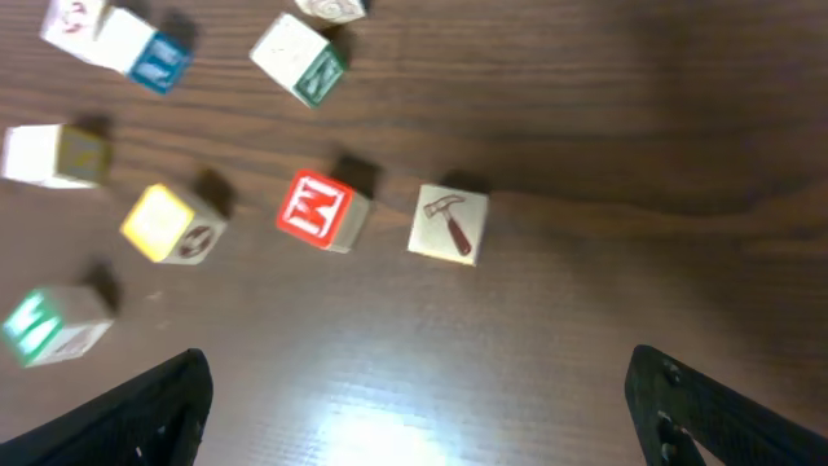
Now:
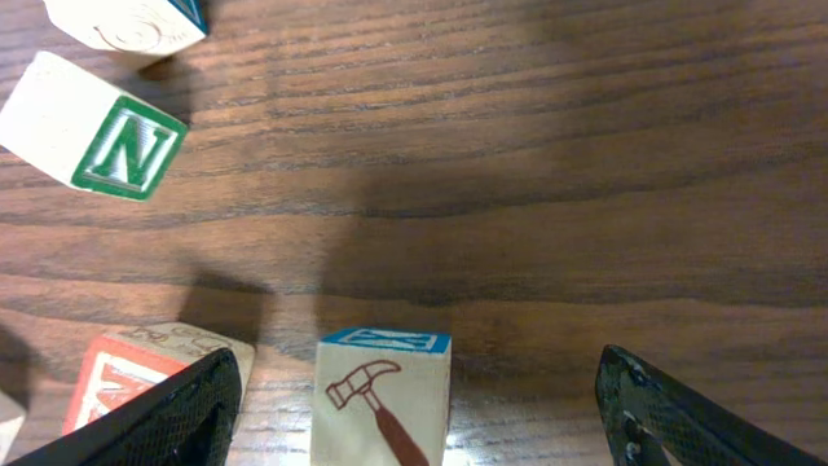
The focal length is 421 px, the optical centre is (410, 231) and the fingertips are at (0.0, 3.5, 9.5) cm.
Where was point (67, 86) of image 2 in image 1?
[297, 33]
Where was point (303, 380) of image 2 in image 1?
[399, 223]
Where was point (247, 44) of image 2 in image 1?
[389, 24]
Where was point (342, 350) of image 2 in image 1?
[433, 189]
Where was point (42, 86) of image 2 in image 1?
[284, 31]
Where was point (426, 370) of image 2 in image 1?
[476, 202]
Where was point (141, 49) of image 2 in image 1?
[330, 18]
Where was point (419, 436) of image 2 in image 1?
[468, 234]
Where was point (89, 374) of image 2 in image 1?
[295, 187]
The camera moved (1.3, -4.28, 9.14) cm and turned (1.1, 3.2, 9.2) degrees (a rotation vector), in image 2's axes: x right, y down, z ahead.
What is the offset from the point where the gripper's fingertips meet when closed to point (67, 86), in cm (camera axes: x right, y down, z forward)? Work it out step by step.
Same point in image 1: (297, 33)
Lens distortion: small
With the camera's turn undone = (297, 33) rotated by (-1.1, -3.2, -9.2) degrees = (242, 62)
Disparity in x = 242 - 67 = 175 px
Pixels from centre = 242 - 410 = -168 px
Depth = (focal length * move right - pixels from centre * move ahead) / disparity = (421 * 1.3 - (-168) * 9.14) / 175 = (547.3 - (-1535.52)) / 175 = 2082.82 / 175 = 11.9 cm
Right of the camera = (x - centre x) * depth / focal length = (67 - 410) * 11.9 / 421 = -9.7 cm
Down from the camera = (y - centre y) * depth / focal length = (86 - 231) * 11.9 / 421 = -4.1 cm
From the fingertips = (right, down, depth) - fingertips = (-9.7, -4.1, 11.9) - (0.0, 3.5, 9.5) = (-9.7, -7.6, 2.4) cm
Between the fingers? no
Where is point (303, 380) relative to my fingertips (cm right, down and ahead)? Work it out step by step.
Same point in image 1: (399, 223)
Lens distortion: small
With the camera's turn undone = (399, 223) rotated by (-1.1, -3.2, -9.2) degrees = (375, 235)
Disparity in y = 235 - 380 = -145 px
Pixels from centre = 235 - 231 = 4 px
Depth = (focal length * move down - pixels from centre * move ahead) / disparity = (421 * (-4.28) - 4 * 9.14) / (-145) = (-1801.88 - 36.56) / (-145) = -1838.44 / (-145) = 12.7 cm
Right of the camera = (x - centre x) * depth / focal length = (303 - 410) * 12.7 / 421 = -3.2 cm
Down from the camera = (y - centre y) * depth / focal length = (380 - 231) * 12.7 / 421 = 4.5 cm
From the fingertips = (right, down, depth) - fingertips = (-3.2, 4.5, 12.7) - (0.0, 3.5, 9.5) = (-3.2, 1.0, 3.2) cm
Between the fingers? no
